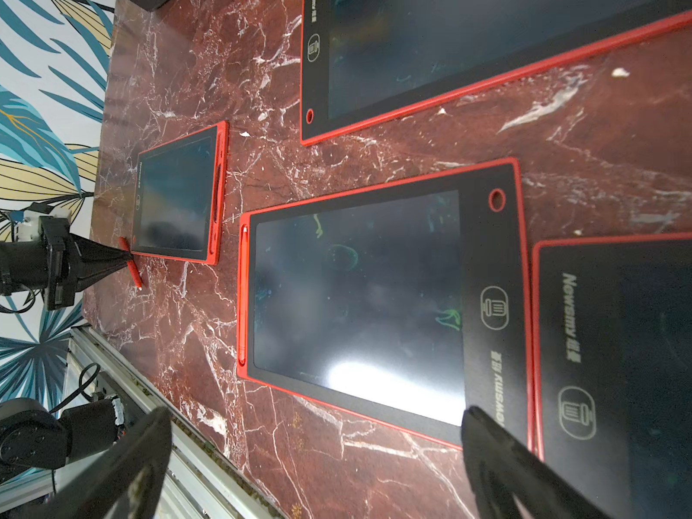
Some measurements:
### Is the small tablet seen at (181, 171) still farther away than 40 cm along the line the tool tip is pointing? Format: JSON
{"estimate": false}

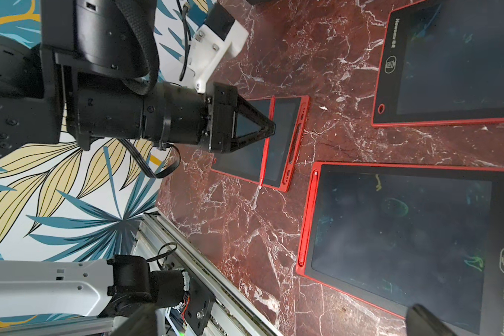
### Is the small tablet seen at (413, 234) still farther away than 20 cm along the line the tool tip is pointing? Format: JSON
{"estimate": false}

